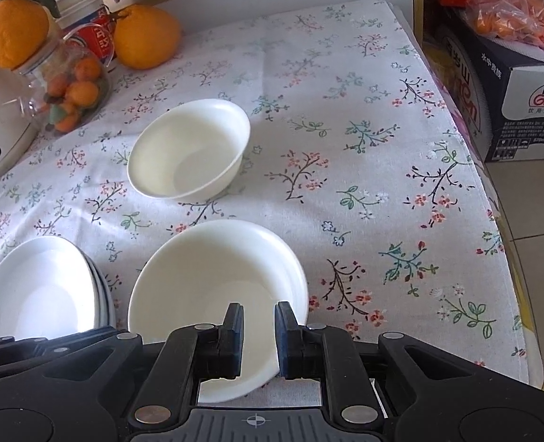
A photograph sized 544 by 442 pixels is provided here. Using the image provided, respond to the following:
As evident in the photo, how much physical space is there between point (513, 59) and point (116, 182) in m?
0.59

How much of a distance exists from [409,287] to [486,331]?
6.4 cm

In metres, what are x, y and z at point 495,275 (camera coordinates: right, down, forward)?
(0.160, 0.038, 0.213)

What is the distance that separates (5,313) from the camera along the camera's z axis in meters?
0.26

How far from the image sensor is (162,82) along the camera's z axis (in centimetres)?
42.6

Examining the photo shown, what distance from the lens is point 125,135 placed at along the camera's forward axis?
0.37 metres

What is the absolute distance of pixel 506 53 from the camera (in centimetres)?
43.4

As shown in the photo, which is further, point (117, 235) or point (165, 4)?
point (165, 4)

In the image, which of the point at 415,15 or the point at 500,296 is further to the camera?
the point at 415,15

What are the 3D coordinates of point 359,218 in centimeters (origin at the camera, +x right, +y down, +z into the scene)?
(6.6, -0.2, 26.3)

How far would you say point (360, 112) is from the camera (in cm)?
32.2

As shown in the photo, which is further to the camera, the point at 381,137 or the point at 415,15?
the point at 415,15

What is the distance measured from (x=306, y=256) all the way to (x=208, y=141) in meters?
0.15

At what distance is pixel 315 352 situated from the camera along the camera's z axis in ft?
0.30

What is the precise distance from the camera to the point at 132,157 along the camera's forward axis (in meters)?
0.30

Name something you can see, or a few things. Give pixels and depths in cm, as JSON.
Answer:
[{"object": "stacked plates", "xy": [35, 291], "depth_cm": 26.9}, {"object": "table", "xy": [352, 125], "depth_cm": 31.2}, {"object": "large bowl", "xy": [217, 277], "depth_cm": 20.8}, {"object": "small bowl", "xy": [189, 149], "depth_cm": 33.4}]

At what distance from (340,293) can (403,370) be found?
0.17 m

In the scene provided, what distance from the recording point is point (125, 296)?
270 millimetres
